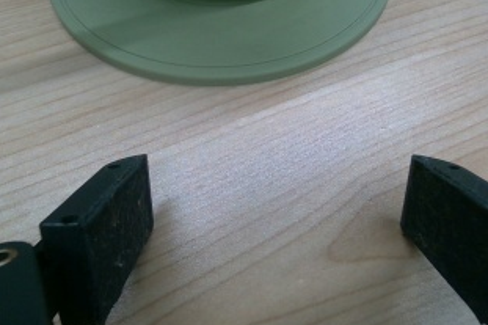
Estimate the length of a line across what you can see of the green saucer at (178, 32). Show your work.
Physical span: about 12.4 cm
Opposite edges: (65, 26), (371, 26)
Span in pixels = 371 - 65 = 306 px
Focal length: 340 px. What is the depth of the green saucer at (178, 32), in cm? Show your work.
Depth = focal length * physical span / span in pixels = 340 * 12.4 / 306 = 13.8 cm
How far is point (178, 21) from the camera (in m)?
0.138
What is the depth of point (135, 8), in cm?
14.2
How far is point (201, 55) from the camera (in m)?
0.130
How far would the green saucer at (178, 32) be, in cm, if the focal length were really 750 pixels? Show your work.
Depth = focal length * physical span / span in pixels = 750 * 12.4 / 306 = 30.4 cm
